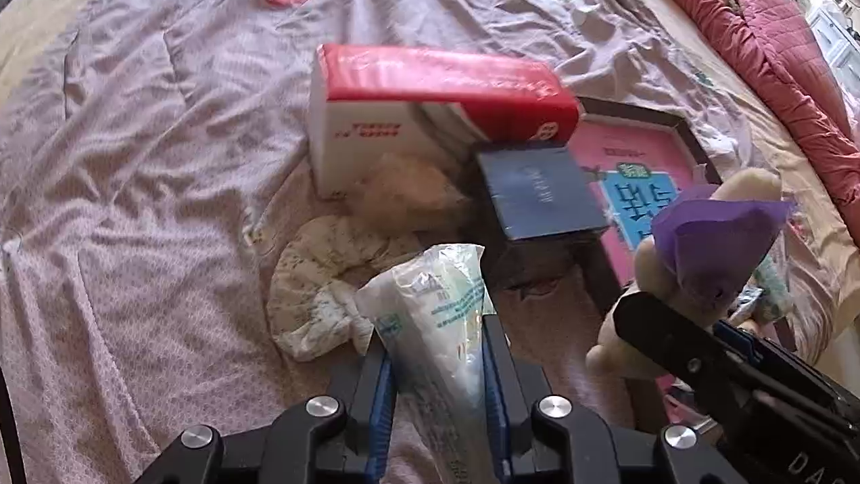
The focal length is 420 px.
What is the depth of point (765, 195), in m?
0.101
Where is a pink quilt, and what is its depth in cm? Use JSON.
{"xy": [748, 17], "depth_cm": 77.2}
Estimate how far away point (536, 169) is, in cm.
26.3
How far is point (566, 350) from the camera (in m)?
0.266
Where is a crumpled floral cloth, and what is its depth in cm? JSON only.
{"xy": [322, 275], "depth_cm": 22.7}
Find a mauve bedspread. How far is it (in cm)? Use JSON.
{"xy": [140, 84], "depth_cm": 26.6}
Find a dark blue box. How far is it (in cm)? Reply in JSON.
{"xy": [540, 193], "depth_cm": 25.1}
